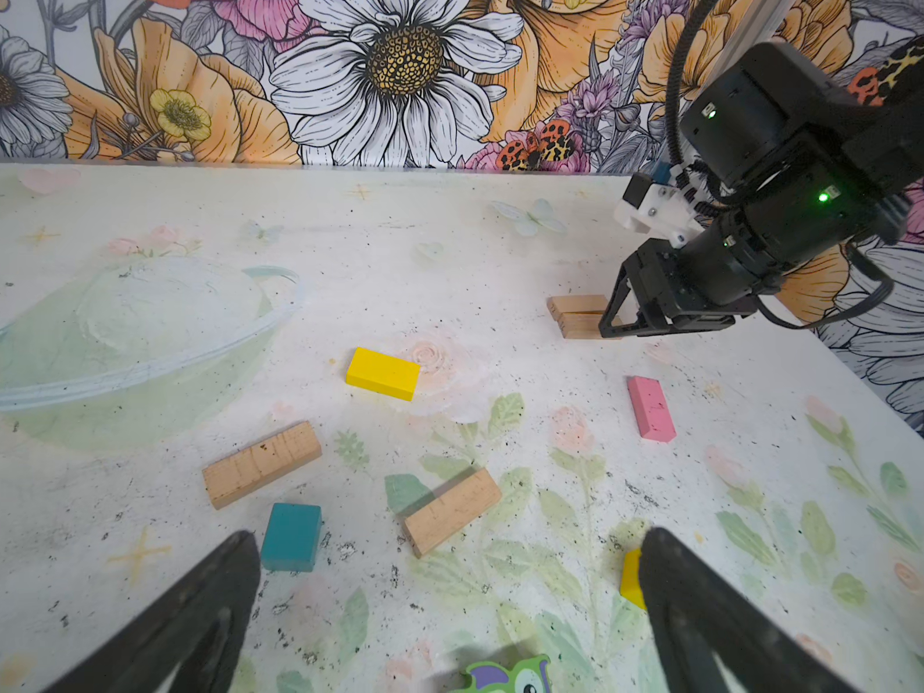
Which horizontal direction does the pink block at pixel (x=649, y=405) take toward the teal block at pixel (x=289, y=546) in this image, right or left?
(A) right (B) left
(B)
To reach the yellow block at pixel (x=382, y=374), does the pink block at pixel (x=649, y=405) need to go left or right, judging by the image?
(A) right (B) left
(B)
Benchmarked against the teal block at pixel (x=289, y=546), is the pink block at pixel (x=649, y=405) farther or closer from the viewer's standpoint?
(A) farther (B) closer
(A)
Looking at the gripper camera image, is the teal block at pixel (x=289, y=546) narrower than 2 centimeters?
(A) Yes (B) No
(B)
Suppose the teal block at pixel (x=289, y=546) doesn't move. Would the yellow block at pixel (x=382, y=374) have to travel farther from the camera or closer to the camera to reach it?
(A) farther (B) closer
(B)
